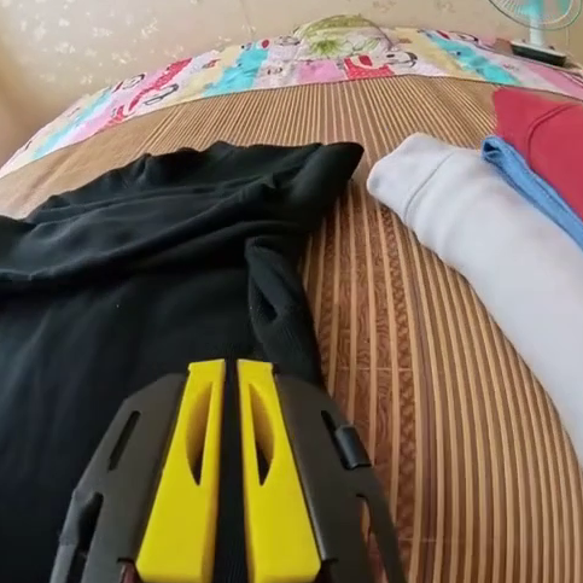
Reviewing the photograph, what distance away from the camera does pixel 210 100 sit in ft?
2.279

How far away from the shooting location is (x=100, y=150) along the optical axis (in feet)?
2.102

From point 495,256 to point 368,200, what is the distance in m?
0.157

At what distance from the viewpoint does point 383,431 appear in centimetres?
17.0

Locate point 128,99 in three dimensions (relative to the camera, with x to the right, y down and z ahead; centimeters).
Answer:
(-49.8, -67.3, 97.5)

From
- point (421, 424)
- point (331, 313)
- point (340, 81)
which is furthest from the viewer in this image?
point (340, 81)

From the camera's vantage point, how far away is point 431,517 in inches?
5.28

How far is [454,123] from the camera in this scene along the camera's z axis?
442 mm

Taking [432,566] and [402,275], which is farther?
[402,275]

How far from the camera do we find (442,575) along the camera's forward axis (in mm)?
113

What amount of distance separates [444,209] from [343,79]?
0.600m

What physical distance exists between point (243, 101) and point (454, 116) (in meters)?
0.394

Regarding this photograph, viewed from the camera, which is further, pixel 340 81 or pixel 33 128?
pixel 33 128

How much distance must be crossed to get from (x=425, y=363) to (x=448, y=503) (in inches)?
3.23

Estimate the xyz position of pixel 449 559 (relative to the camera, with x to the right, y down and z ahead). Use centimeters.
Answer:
(8.2, 11.7, 11.8)

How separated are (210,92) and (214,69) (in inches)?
12.84

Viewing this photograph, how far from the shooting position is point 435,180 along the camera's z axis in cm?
23.7

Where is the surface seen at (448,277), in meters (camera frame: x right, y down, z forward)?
(0.118, -0.015, 0.247)

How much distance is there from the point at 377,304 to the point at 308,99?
0.510 m

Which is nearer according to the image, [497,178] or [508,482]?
[508,482]

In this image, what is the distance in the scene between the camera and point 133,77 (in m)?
1.314

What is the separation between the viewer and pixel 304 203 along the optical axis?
29.2cm

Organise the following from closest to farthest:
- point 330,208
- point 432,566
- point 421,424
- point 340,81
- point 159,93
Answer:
point 432,566 → point 421,424 → point 330,208 → point 340,81 → point 159,93
